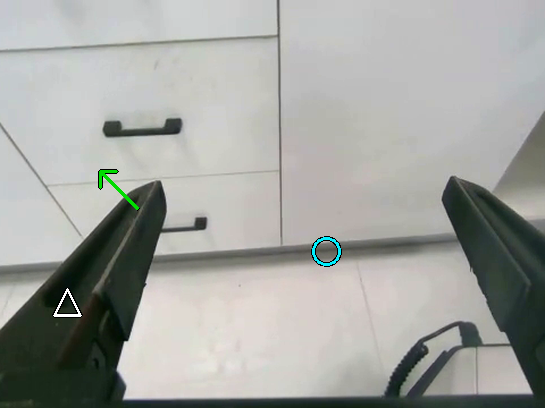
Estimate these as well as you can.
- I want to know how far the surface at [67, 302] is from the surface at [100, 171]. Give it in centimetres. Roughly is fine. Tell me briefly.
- Straight line: 55 cm.
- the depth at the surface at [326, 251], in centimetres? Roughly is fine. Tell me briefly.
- The surface at [326, 251] sits about 88 cm away.
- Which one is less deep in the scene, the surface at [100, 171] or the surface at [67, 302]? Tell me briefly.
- Closer: the surface at [67, 302]
